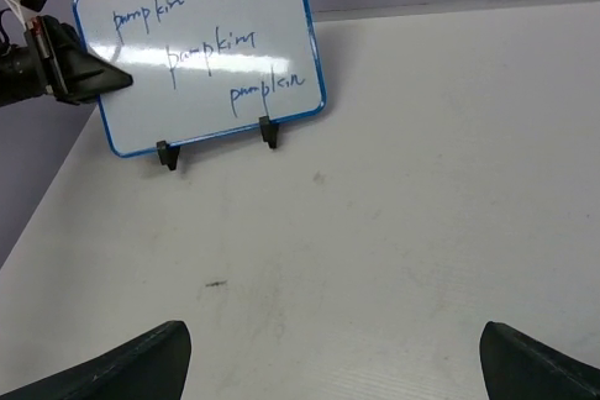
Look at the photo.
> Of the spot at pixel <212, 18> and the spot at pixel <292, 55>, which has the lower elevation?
Of the spot at pixel <212, 18> and the spot at pixel <292, 55>, the spot at pixel <292, 55> is lower.
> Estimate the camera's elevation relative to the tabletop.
The lens's height over the tabletop is 42.1 cm.
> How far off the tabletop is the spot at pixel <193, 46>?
Relative to the tabletop, the height of the spot at pixel <193, 46> is 9.7 cm.
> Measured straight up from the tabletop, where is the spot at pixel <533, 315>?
Measured up from the tabletop, the spot at pixel <533, 315> is at 0.0 cm.
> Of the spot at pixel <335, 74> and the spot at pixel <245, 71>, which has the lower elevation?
The one that's lower is the spot at pixel <335, 74>.
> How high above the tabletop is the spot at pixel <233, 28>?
Relative to the tabletop, the height of the spot at pixel <233, 28> is 10.0 cm.
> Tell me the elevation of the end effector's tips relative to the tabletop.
The tool tip's height over the tabletop is 29.1 cm.
